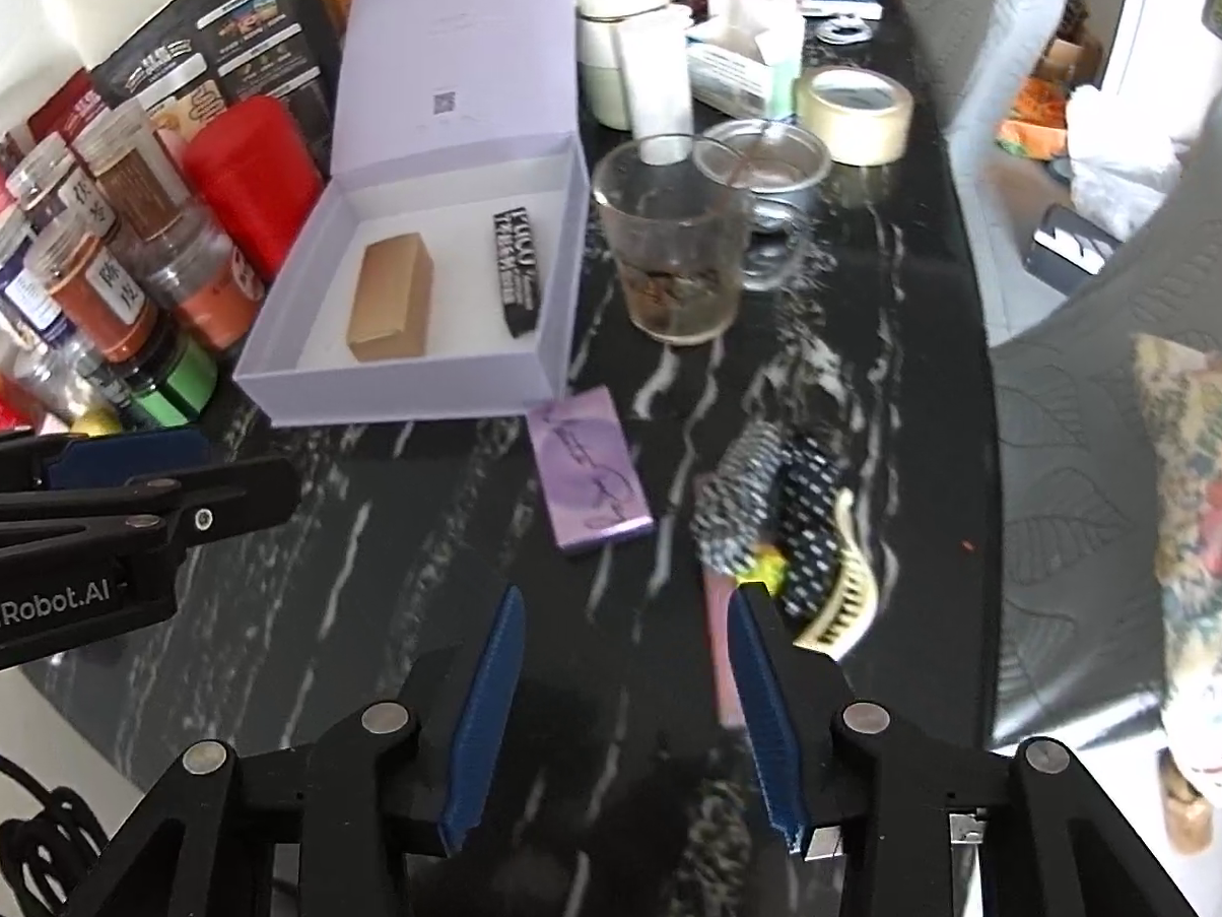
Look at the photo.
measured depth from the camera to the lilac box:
37.1 cm
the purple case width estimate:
5.2 cm
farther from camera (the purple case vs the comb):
the purple case
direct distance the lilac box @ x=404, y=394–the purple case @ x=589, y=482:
13.3 cm
